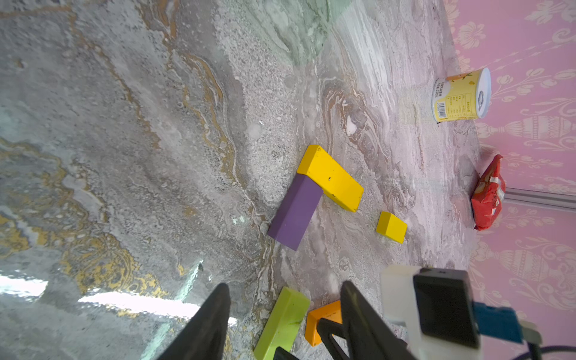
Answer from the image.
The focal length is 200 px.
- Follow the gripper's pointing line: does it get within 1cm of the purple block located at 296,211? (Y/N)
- N
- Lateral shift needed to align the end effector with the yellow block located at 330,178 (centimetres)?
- 4.5cm to the right
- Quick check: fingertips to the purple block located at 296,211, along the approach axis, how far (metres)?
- about 0.085m
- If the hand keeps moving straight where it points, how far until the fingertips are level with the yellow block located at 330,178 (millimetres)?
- about 117mm
